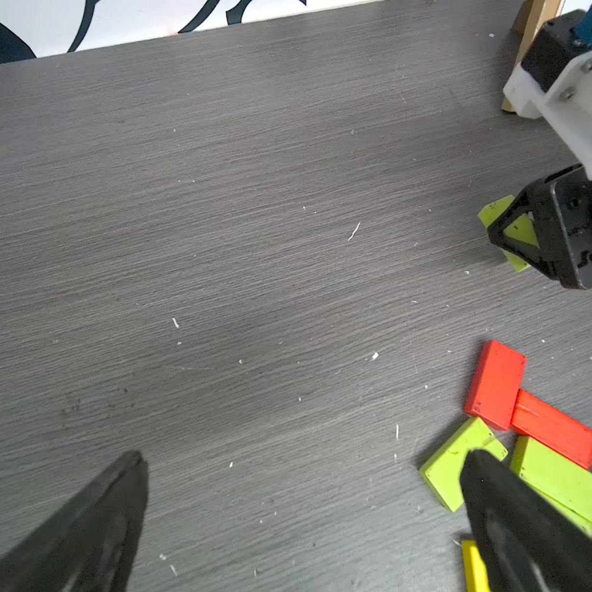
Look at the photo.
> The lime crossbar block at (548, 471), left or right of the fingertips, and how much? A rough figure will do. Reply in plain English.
The left-right offset of the lime crossbar block at (548, 471) with respect to the end effector is 7 inches to the right.
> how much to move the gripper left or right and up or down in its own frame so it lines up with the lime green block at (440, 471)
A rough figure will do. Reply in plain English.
The alignment correction needed for the lime green block at (440, 471) in the end effector's frame is 4 inches to the right and 5 inches down.
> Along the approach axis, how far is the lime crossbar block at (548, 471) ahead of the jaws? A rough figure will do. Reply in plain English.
The fingertips would draw level with the lime crossbar block at (548, 471) after a forward move of 4 inches.
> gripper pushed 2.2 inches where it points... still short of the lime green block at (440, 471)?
Yep.
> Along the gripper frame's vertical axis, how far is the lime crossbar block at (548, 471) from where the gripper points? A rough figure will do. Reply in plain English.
The up/down offset of the lime crossbar block at (548, 471) from the tool axis, in the tool frame, is 5 inches down.
